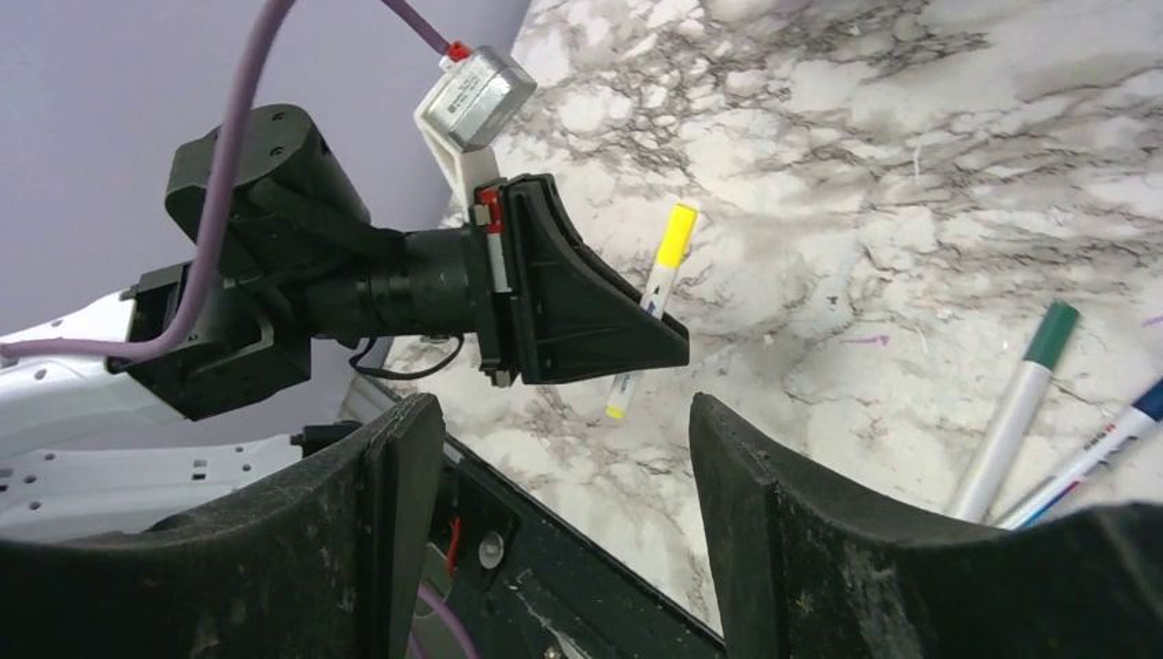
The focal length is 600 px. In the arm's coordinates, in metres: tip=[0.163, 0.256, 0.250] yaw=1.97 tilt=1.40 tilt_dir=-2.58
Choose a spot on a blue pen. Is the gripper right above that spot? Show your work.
Blue pen: at (1136, 422)
Going straight down, the gripper lands at: (892, 522)
Error right in the image ≈ 0.107 m
Error up in the image ≈ 0.027 m
Image right, in the arm's axes = (cos(yaw), sin(yaw)) = (cos(1.97), sin(1.97)) = (-0.389, 0.921)
Image up, in the arm's axes = (-sin(yaw), cos(yaw)) = (-0.921, -0.389)
Move = error right × image right + error up × image up = 0.107 × (-0.389, 0.921) + 0.027 × (-0.921, -0.389) = (-0.066, 0.088) m
Target = tip + move = (0.163, 0.256) + (-0.066, 0.088) = (0.097, 0.344) m
Distance to move = √((-0.066)² + 0.088²) = 0.110 m
Lined up (within 0.02 m)? 0.110 ≥ 0.02, so no
